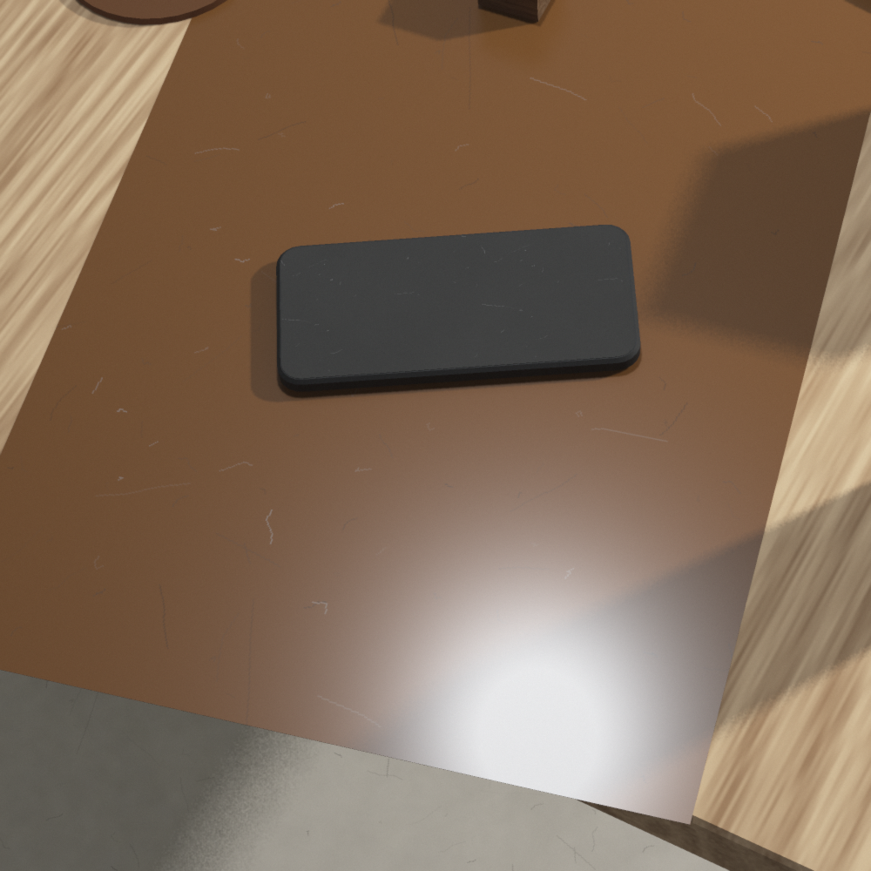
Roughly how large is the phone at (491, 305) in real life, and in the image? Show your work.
Actual size ~ 14.9 cm
Edges: (277, 320), (635, 295)
Size in the image = sqrt((635 - 277)**2 + (320 - 295)**2) = 359 px
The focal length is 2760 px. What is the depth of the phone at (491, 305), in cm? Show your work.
Distance from the camera = focal length * actual size / size in the image = 2760 * 14.9 / 359 = 114.6 cm
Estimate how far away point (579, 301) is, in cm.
114.1
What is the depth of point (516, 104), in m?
1.214
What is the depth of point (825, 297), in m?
1.144
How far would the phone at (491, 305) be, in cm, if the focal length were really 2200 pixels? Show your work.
Distance from the camera = focal length * actual size / size in the image = 2200 * 14.9 / 359 = 91.3 cm
